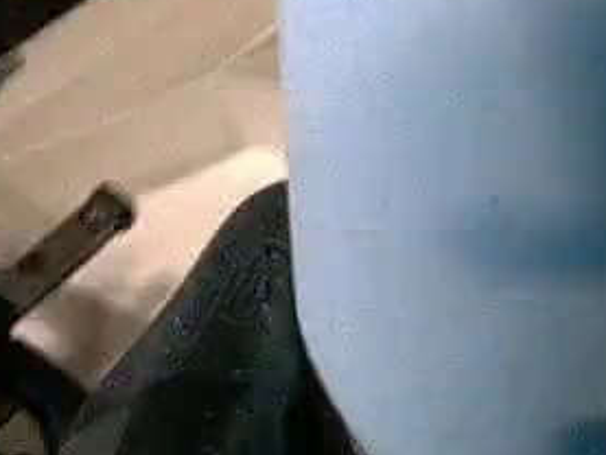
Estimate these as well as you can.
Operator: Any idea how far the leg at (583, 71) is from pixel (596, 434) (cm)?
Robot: 3.1 centimetres
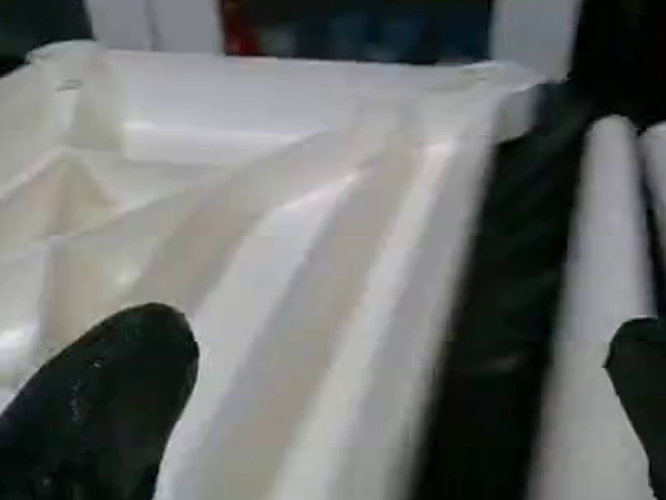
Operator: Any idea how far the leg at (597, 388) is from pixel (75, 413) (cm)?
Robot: 17.3 centimetres
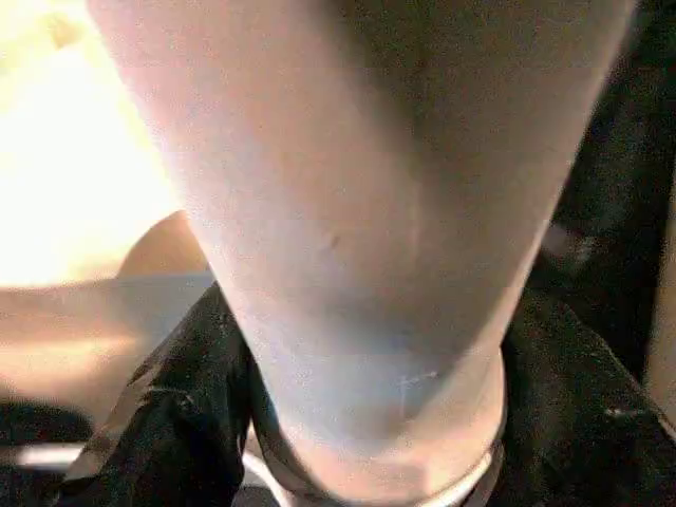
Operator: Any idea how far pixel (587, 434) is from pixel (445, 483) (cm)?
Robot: 3.1 centimetres
